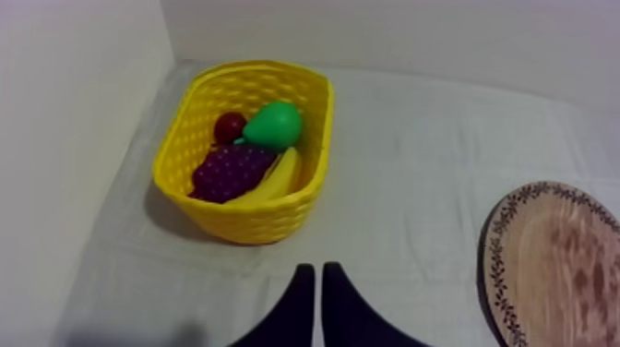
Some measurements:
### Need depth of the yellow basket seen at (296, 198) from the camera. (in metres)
Close to 0.35 metres.

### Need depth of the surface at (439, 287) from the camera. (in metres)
Close to 0.39 metres.

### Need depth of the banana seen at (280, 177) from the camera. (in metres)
Close to 0.42 metres.

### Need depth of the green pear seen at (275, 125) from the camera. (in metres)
Close to 0.46 metres.

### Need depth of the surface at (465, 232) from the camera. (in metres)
Close to 0.42 metres.

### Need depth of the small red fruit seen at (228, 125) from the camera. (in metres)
Close to 0.48 metres.

